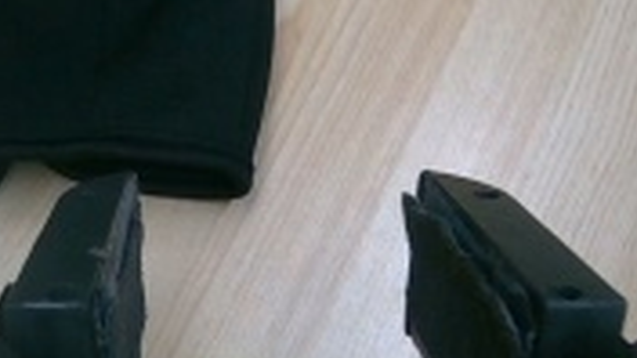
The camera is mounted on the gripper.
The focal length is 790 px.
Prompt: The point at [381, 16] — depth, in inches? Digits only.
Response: 8.3

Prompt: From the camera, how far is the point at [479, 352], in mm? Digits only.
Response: 90

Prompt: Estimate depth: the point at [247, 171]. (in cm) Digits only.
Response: 17.3

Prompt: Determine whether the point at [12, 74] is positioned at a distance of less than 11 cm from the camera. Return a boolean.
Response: False

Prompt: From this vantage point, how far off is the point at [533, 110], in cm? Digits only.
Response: 21.4

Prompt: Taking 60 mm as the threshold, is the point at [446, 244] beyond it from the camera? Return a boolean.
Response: True

